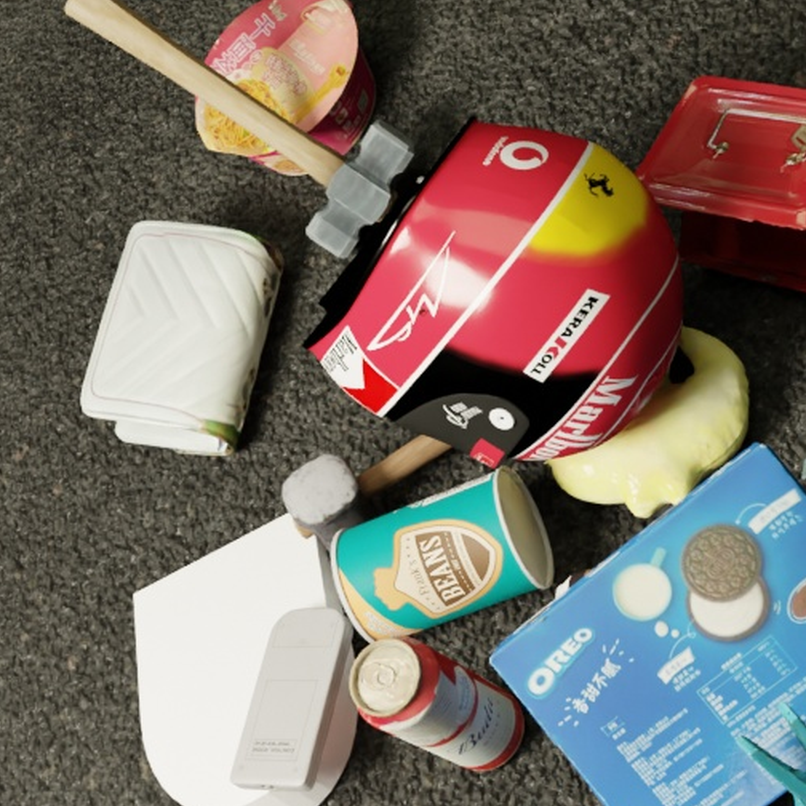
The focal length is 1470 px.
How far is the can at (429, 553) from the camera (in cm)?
114.3
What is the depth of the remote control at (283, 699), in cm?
115.3
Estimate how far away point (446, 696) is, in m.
1.029
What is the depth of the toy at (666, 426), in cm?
112.1
